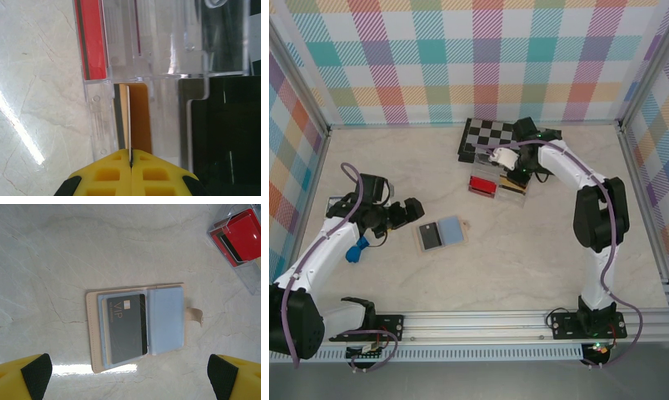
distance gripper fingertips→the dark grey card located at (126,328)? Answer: about 5 inches
